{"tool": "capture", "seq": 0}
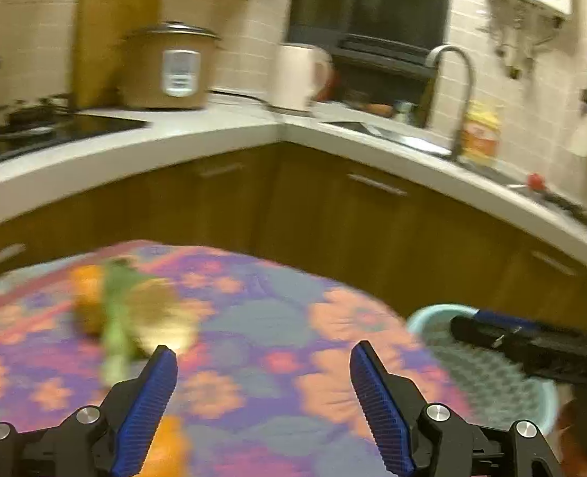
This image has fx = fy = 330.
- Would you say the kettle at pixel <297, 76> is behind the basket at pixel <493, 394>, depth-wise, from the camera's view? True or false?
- True
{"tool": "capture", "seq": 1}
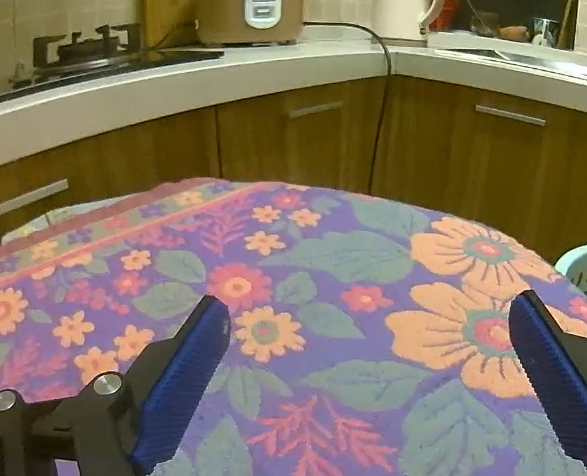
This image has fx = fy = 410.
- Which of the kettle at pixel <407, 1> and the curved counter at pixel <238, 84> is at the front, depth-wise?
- The curved counter
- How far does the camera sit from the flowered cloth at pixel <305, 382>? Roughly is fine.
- ~21 centimeters
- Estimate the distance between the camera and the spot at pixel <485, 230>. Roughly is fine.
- ~32 centimeters
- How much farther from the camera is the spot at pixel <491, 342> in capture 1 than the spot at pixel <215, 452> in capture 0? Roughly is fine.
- 3 centimeters
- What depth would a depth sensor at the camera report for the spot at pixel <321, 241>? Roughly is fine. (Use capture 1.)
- ~32 centimeters
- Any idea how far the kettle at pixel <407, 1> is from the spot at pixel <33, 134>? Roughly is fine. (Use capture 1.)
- ~91 centimeters
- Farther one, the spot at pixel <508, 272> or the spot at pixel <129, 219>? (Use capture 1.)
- The spot at pixel <129, 219>
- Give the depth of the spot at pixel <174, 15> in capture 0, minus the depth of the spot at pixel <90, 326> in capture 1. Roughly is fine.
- 70 centimeters
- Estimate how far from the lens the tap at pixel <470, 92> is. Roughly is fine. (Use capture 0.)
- ~90 centimeters
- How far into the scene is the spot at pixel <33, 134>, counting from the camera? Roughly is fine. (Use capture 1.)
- ~35 centimeters
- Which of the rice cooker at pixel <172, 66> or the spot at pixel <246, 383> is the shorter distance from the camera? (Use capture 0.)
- The spot at pixel <246, 383>
